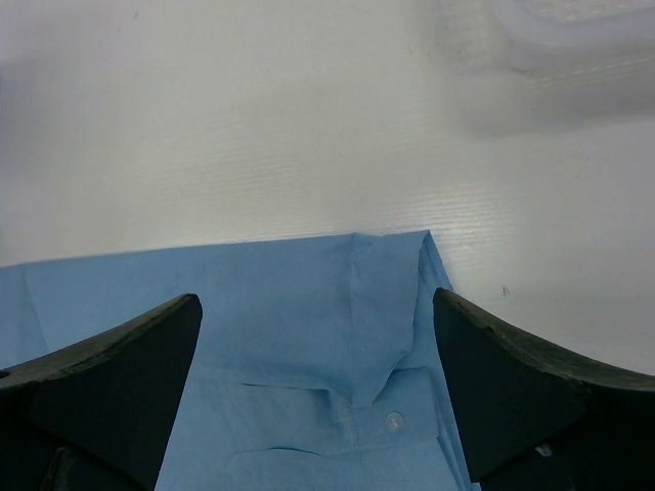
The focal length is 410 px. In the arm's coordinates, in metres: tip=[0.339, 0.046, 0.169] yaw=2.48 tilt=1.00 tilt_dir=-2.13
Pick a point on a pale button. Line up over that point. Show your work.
Pale button: at (394, 419)
Where the gripper would land: (355, 298)
Error right in the picture ≈ 0.025 m
Error up in the picture ≈ -0.077 m
Picture right, in the arm's axes = (cos(yaw), sin(yaw)) = (cos(2.48), sin(2.48)) = (-0.789, 0.614)
Picture up, in the arm's axes = (-sin(yaw), cos(yaw)) = (-0.614, -0.789)
Move = error right · picture right + error up · picture up = 0.025 · (-0.789, 0.614) + (-0.077) · (-0.614, -0.789) = (0.028, 0.076) m
Goal = tip + move = (0.339, 0.046) + (0.028, 0.076) = (0.367, 0.122) m
Distance to move = √(0.028² + 0.076²) = 0.081 m
Already lined up (within 0.02 m)? 0.081 ≥ 0.02, so no
